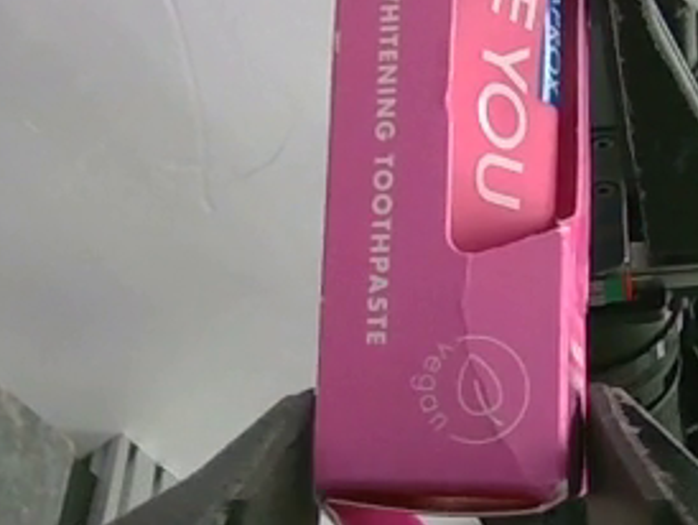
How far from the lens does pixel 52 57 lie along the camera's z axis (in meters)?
0.66

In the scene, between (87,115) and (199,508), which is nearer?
(199,508)

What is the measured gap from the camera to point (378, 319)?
4.93 inches

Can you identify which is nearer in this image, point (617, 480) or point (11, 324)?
point (617, 480)

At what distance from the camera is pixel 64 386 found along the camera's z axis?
0.78 metres

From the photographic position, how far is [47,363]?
0.77 meters

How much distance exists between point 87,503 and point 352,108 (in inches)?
26.47

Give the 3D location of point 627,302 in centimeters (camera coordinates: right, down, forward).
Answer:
(6.2, 0.9, 21.7)

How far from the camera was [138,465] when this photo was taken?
0.81m

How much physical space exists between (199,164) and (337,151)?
58.4 centimetres

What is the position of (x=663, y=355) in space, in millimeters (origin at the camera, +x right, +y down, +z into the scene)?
(81, 24, 249)

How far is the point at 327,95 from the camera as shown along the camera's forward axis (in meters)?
0.69

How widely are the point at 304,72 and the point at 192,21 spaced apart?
0.08m

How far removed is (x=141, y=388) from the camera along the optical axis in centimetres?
79.1

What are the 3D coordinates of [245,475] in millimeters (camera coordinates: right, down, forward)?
(-11, 23, 109)

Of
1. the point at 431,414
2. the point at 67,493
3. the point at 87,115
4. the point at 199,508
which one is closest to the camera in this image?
the point at 199,508

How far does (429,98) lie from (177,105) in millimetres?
573

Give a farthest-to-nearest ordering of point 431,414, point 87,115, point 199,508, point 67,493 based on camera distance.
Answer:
point 67,493 → point 87,115 → point 431,414 → point 199,508

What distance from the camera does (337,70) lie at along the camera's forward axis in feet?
0.44

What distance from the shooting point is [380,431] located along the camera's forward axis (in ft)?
0.40

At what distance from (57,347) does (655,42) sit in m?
0.66

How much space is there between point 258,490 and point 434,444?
0.02m

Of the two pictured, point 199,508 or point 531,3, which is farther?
point 531,3
